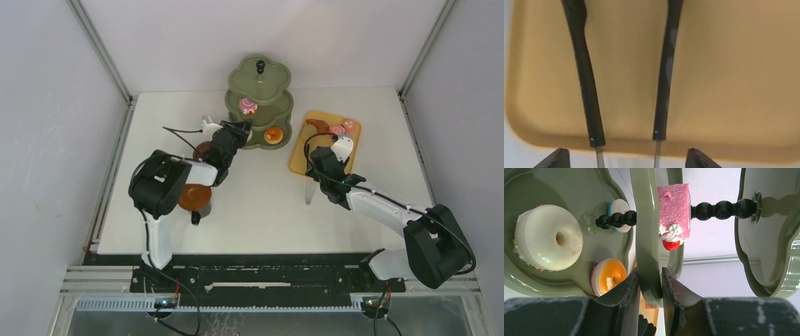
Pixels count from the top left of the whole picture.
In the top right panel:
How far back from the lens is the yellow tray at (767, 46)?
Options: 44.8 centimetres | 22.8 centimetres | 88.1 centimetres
22.8 centimetres
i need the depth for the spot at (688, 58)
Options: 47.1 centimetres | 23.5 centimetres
23.5 centimetres
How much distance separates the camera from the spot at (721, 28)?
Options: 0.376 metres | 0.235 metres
0.235 metres
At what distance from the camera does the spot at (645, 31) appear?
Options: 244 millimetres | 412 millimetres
244 millimetres
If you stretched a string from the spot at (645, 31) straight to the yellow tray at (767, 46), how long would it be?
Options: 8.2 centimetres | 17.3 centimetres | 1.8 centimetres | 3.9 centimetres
8.2 centimetres
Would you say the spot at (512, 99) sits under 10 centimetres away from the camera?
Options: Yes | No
No
